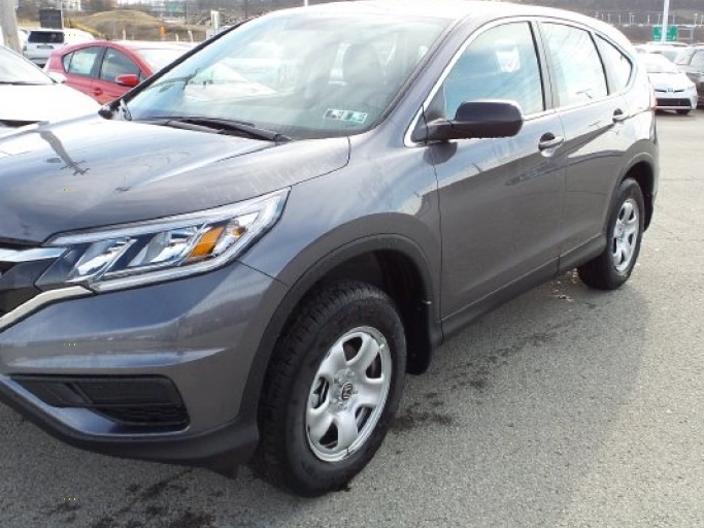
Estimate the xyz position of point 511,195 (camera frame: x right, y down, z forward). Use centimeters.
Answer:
(74, -32, 356)

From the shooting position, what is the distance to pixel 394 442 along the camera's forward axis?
3282 millimetres

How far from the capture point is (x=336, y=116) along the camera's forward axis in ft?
10.3

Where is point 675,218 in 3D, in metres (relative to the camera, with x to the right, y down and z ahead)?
(3.11, -0.44, 7.35)

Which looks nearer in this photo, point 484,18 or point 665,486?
point 665,486

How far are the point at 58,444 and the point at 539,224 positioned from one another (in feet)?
7.85

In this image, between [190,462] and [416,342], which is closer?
[190,462]

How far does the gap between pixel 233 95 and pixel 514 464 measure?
2010 mm

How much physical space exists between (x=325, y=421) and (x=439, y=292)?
750 millimetres

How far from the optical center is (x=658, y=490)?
295 centimetres

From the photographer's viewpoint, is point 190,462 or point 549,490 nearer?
point 190,462

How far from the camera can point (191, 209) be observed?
7.92 ft

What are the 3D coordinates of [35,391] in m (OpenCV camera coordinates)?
(-0.94, 0.38, 2.40)

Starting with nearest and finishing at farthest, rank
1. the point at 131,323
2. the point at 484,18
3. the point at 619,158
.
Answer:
the point at 131,323 → the point at 484,18 → the point at 619,158

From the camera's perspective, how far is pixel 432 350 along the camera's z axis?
3.26 metres

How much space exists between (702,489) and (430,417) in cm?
113

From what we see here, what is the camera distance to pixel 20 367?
93.9 inches

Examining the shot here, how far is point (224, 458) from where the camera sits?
2.47 m

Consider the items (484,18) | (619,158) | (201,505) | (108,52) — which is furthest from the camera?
(108,52)

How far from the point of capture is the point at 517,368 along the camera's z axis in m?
4.00

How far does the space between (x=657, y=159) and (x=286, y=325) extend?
3553 millimetres

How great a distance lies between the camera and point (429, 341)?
3221mm

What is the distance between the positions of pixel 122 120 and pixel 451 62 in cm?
148
